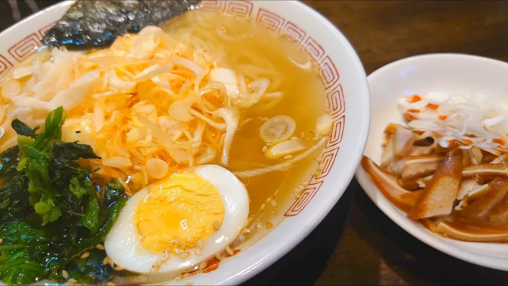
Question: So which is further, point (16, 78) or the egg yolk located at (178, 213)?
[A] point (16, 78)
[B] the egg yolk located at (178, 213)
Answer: A

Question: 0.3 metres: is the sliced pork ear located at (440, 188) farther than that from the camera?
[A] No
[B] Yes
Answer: A

